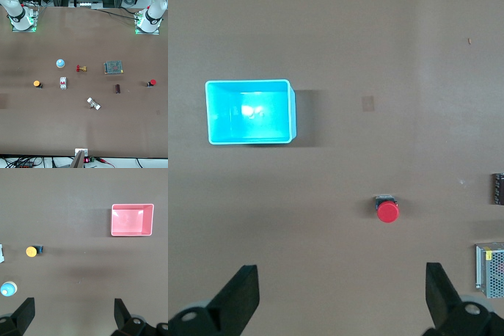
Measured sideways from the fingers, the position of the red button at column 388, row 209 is 5.7 centimeters to the right.
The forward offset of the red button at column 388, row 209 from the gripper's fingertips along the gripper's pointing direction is 33.7 centimeters.
